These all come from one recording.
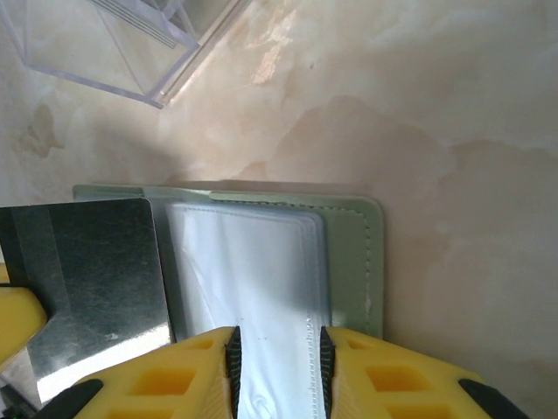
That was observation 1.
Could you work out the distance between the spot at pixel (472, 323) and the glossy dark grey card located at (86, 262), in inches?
4.8

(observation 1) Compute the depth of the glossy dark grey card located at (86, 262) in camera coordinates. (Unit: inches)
4.8

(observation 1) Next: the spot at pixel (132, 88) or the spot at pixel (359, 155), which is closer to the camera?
spot at pixel (359, 155)

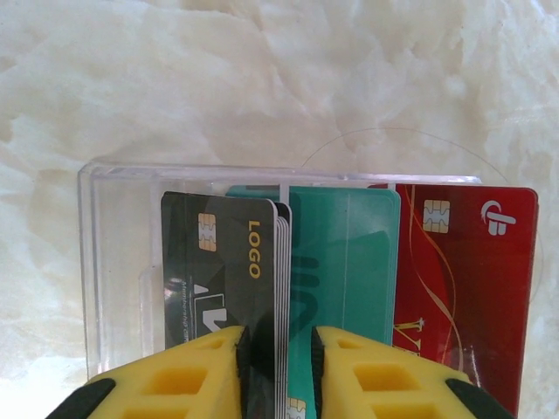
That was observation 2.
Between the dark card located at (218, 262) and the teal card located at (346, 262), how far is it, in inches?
1.4

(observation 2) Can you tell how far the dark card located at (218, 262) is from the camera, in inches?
3.7

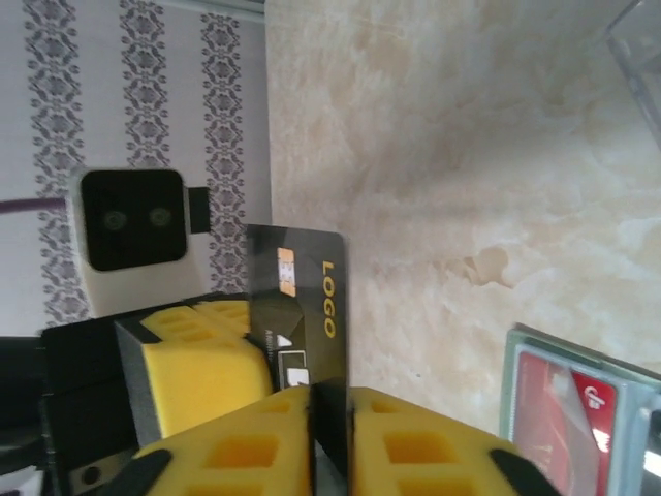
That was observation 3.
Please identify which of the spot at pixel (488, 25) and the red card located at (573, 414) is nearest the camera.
red card located at (573, 414)

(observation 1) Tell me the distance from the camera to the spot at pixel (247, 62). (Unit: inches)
3.9

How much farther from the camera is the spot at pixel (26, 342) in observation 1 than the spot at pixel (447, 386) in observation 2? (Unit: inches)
2.3

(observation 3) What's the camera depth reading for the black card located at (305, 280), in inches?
3.4

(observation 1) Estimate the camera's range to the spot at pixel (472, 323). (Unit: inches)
3.1

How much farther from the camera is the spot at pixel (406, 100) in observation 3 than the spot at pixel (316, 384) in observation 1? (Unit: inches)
9.5

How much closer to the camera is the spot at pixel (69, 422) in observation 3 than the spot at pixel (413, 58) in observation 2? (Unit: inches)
1.0

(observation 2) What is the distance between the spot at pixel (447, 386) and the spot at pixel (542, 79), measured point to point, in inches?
10.1

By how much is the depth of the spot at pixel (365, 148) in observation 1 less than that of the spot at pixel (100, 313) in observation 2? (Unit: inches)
1.5

